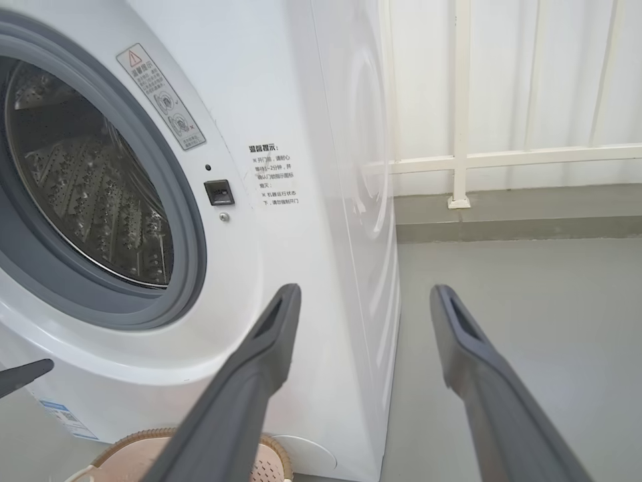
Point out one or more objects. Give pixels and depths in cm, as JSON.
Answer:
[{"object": "white railing", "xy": [461, 156], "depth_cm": 109.2}]

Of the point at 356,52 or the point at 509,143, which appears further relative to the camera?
the point at 509,143

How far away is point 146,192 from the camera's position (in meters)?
0.789

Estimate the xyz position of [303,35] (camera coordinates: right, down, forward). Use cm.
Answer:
(-1.1, -13.8, 23.4)

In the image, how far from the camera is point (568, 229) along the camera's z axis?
0.974 m

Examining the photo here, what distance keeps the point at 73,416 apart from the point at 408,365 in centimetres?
63.3

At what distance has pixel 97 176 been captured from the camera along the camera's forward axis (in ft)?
2.322

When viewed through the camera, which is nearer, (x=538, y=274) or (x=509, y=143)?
(x=538, y=274)

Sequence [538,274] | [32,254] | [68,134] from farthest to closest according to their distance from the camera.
1. [538,274]
2. [68,134]
3. [32,254]

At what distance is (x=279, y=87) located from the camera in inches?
9.14

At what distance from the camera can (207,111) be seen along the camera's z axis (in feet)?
0.834

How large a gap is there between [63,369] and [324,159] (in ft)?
1.702

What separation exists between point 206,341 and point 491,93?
3.713 ft

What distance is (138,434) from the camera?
1.573 ft

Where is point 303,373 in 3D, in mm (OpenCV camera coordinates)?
(-21, 151, 365)

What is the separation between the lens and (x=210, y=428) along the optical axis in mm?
61

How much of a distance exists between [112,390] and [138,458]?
107 millimetres

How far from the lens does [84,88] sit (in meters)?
0.291
